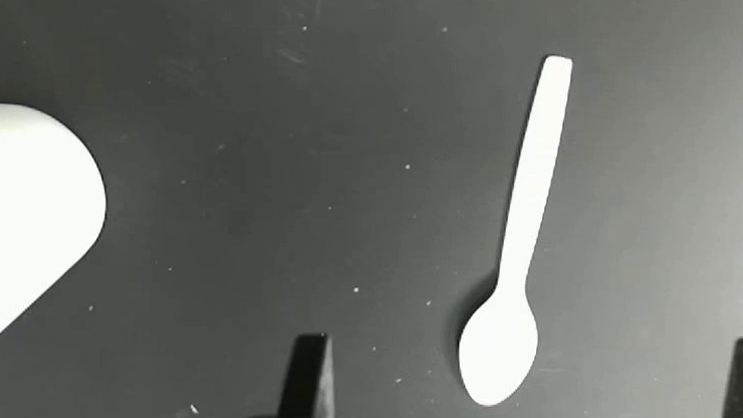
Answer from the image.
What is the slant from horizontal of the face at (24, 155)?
83°
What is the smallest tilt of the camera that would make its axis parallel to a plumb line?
16°
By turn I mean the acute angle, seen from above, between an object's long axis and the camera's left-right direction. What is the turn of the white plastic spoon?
88°
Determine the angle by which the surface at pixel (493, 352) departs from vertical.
89°
